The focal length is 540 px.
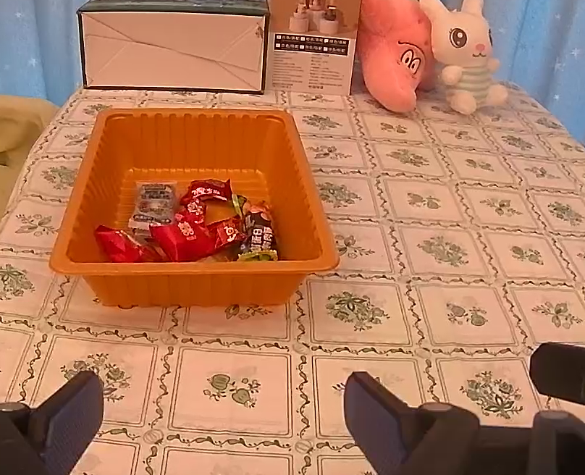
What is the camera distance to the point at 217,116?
58.2 cm

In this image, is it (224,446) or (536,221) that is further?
(536,221)

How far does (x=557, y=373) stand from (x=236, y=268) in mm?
253

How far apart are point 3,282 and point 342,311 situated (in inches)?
11.69

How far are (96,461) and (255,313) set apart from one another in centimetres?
17.8

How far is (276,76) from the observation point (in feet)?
2.609

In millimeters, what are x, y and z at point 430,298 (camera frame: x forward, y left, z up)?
(476, -125, -54)

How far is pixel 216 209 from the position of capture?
0.543 metres

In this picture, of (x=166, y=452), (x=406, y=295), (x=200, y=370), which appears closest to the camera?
(x=166, y=452)

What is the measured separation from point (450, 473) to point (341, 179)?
553 millimetres

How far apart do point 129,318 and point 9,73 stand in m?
1.131

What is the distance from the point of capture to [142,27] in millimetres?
711

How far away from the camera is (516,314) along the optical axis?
47.0cm

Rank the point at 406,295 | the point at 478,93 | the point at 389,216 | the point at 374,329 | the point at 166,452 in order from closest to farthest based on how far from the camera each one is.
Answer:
1. the point at 166,452
2. the point at 374,329
3. the point at 406,295
4. the point at 389,216
5. the point at 478,93

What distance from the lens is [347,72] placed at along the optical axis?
0.799 meters

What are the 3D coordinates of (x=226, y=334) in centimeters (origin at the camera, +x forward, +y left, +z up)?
(41.6, 5.1, -7.6)

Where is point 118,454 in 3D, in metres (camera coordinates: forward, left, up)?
(0.321, 0.112, -0.143)

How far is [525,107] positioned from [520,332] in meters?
0.570

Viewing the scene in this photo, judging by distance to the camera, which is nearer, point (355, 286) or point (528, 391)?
point (528, 391)

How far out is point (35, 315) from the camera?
1.323 feet

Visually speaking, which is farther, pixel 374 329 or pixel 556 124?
pixel 556 124

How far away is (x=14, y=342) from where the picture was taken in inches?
14.81

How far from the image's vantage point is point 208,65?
0.755 m
